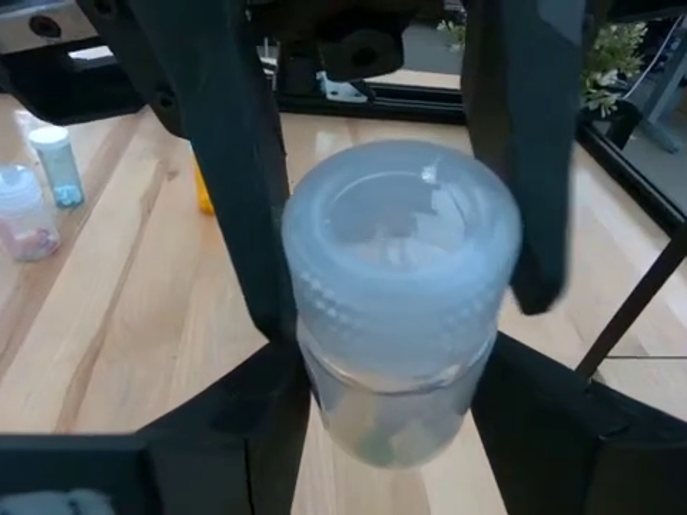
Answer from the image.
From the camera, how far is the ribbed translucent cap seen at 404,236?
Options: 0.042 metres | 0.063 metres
0.063 metres

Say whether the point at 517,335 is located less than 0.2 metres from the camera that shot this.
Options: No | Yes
No

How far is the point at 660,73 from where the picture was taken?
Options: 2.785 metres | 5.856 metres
2.785 metres

